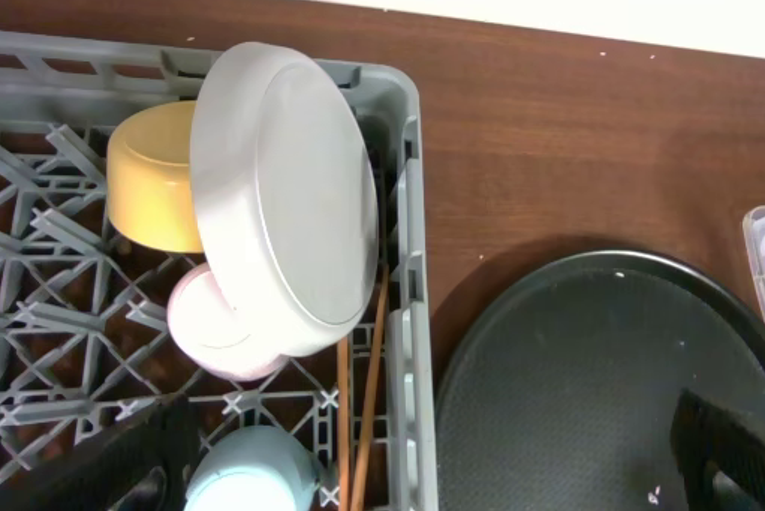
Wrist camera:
**Question:** Figure out whether the pale grey plate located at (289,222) lies left or right of the hand. Tell me briefly.
**Answer:** Looks like left.

**Question:** The yellow bowl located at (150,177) within 400mm of the fingers' ends? Write 1 for yes and 0 for no.
**Answer:** 1

**Question:** fingertips to the pink cup, forward component along the tool axis only? Roughly is fine. Tell me briefly.
**Answer:** 141mm from the fingertips.

**Question:** The pale grey plate: how far in front of the fingers, along the direction the hand points? Roughly is fine. Tell me briefly.
**Answer:** Approximately 149mm.

**Question:** Does the pink cup appear on the right-hand side relative to the gripper? Write 1 for yes and 0 for no.
**Answer:** 0

